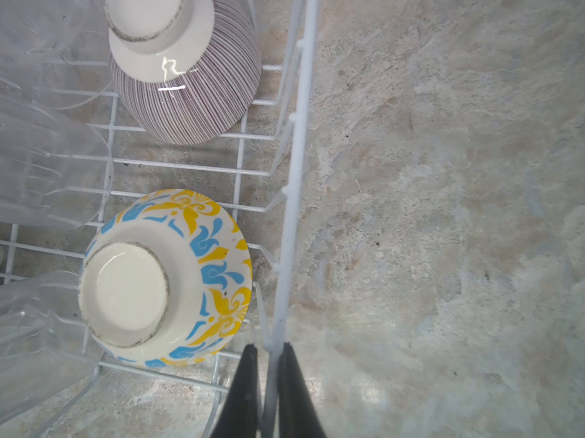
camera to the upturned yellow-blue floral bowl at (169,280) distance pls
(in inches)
4.2in
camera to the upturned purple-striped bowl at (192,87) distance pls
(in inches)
5.5in
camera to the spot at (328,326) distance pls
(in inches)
7.8in
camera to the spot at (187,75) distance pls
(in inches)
5.4in
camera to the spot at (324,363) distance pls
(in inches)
7.7in
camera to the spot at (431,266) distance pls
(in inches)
7.7in
